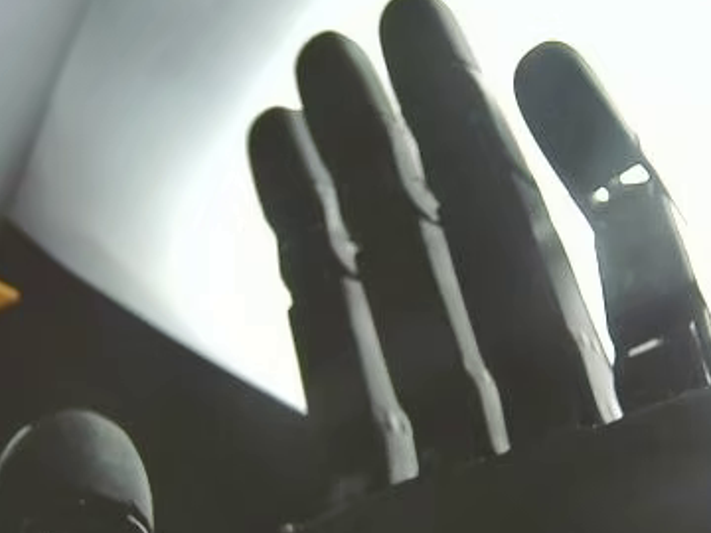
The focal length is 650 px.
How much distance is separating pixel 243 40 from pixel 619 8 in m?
0.21

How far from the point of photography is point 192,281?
49.1 cm

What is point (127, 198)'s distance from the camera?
1.511 ft

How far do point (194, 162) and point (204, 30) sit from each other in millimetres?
87

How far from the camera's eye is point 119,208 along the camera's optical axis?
46.5 cm

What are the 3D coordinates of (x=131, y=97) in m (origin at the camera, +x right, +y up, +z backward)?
(-0.132, 0.098, -0.418)

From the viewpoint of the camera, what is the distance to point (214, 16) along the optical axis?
0.39 m

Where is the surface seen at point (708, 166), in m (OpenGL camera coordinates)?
(0.215, 0.061, -0.392)

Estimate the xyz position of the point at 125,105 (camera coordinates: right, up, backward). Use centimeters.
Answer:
(-13.6, 9.4, -42.1)

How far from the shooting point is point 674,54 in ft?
1.21

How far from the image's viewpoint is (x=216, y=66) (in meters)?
0.41

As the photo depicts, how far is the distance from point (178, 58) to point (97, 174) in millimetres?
101

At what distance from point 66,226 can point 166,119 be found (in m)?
0.12

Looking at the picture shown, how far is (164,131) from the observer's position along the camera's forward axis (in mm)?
433

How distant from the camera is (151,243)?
0.48 m

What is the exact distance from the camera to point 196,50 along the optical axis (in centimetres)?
40.0
